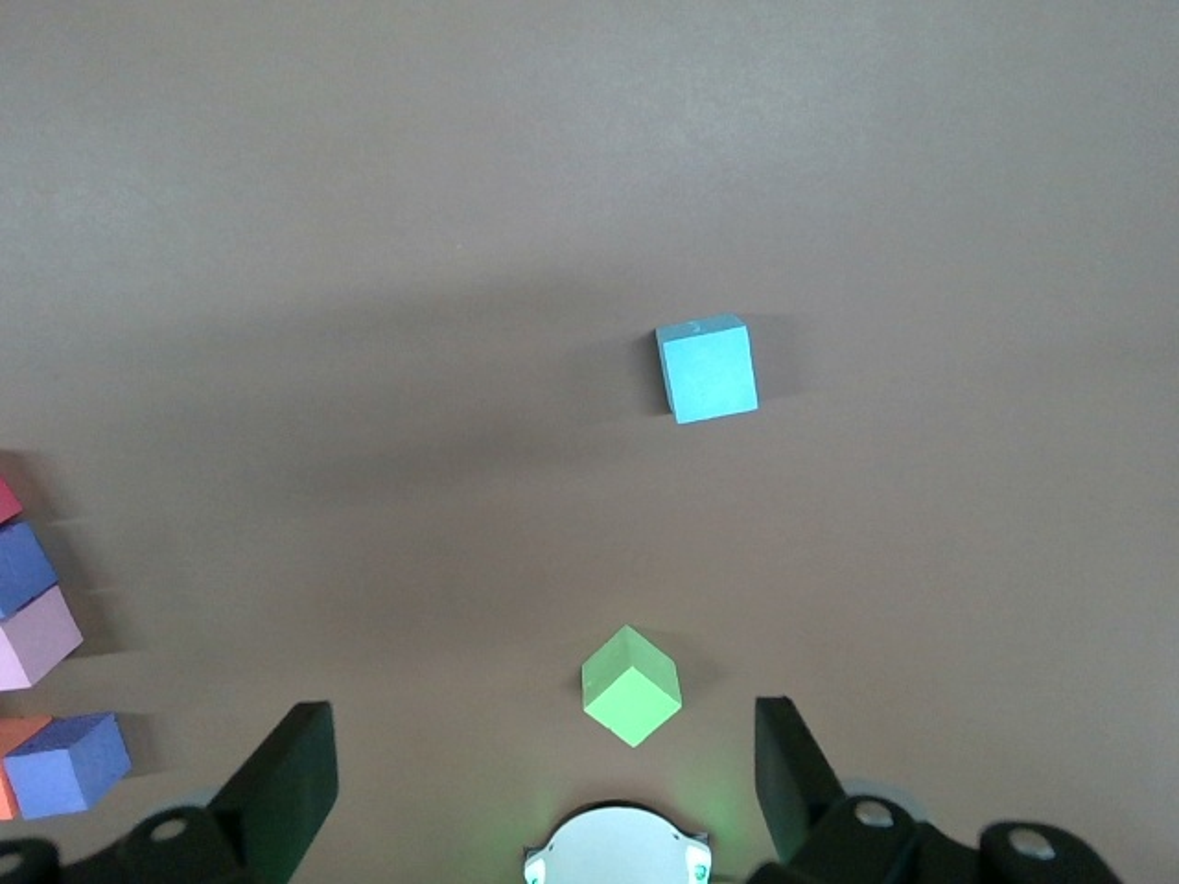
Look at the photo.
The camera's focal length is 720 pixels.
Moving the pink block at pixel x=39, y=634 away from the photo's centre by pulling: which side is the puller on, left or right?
Left

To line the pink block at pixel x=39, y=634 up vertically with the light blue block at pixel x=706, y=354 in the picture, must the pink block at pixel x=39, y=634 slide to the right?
Yes

